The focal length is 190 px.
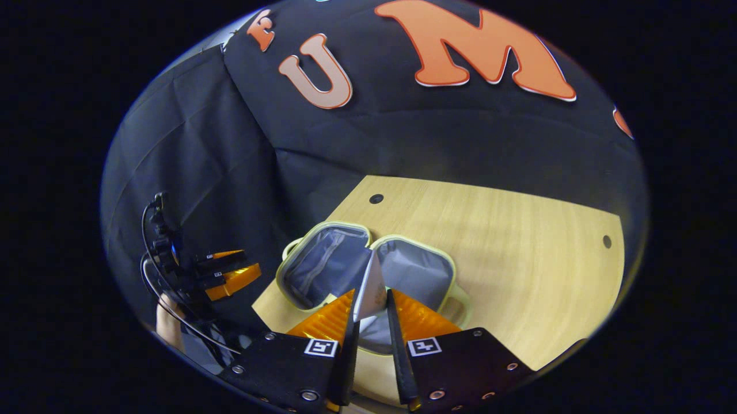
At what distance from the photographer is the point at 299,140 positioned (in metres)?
0.633

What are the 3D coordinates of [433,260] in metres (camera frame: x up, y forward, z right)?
(-0.118, 0.376, 0.142)

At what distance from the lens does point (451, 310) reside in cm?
29.4

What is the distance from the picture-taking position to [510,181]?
421 millimetres

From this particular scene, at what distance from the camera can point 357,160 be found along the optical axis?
0.679 metres

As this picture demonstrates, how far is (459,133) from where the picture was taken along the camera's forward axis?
0.389 metres

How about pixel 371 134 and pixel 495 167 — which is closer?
pixel 495 167

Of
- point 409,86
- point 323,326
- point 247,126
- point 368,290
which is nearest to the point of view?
point 323,326

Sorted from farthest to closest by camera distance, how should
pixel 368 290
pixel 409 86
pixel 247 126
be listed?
pixel 247 126
pixel 409 86
pixel 368 290

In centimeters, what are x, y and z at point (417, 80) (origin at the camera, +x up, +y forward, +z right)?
(33.9, 30.4, 10.9)

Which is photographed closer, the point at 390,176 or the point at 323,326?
the point at 323,326

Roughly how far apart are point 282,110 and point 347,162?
0.349 metres

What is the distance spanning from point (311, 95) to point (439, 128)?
1.311 ft

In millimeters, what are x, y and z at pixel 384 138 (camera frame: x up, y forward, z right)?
(262, 532, 48)

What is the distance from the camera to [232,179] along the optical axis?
2.142 ft

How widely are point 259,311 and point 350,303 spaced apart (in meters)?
0.518

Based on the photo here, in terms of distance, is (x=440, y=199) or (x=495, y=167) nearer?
(x=495, y=167)

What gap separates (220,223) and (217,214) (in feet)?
0.182

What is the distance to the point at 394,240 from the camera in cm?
43.1

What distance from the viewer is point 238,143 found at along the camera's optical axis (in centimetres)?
58.3

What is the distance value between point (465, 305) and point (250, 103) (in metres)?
0.915

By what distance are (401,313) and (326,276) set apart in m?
0.379

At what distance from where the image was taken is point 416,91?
33.4cm
